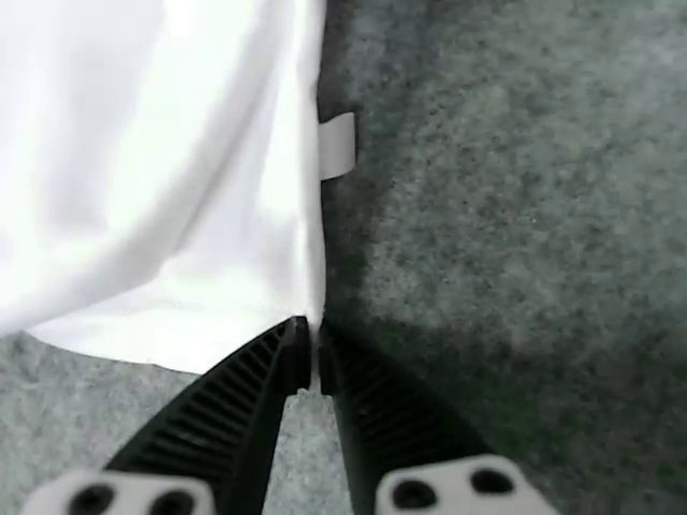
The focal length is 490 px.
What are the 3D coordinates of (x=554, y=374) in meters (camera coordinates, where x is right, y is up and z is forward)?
(0.055, -0.031, 0.122)

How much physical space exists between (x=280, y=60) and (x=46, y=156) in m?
0.10

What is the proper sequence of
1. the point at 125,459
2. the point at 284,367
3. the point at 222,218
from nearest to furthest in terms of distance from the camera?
the point at 125,459 → the point at 284,367 → the point at 222,218

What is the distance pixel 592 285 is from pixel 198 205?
0.12 metres

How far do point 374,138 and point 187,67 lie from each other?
65 mm

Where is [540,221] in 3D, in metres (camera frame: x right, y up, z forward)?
(0.053, 0.007, 0.124)

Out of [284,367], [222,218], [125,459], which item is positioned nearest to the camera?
[125,459]

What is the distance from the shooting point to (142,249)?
161mm

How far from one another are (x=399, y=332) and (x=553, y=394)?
41 millimetres

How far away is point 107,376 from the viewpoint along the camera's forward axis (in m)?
0.18

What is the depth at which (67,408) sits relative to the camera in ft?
0.61

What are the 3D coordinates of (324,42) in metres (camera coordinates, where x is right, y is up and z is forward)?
(-0.002, 0.062, 0.146)

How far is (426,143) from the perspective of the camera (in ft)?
0.45

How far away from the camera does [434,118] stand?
13.5cm

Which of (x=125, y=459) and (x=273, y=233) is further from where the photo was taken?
(x=273, y=233)

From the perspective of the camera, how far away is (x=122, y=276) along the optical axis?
0.17 m

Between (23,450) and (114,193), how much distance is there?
11.6 cm

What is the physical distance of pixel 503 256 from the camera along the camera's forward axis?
12.7 centimetres

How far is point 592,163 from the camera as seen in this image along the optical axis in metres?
0.12

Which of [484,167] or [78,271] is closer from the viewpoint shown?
[484,167]

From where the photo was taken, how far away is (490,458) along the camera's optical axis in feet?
0.26

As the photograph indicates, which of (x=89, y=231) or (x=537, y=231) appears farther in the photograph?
(x=89, y=231)
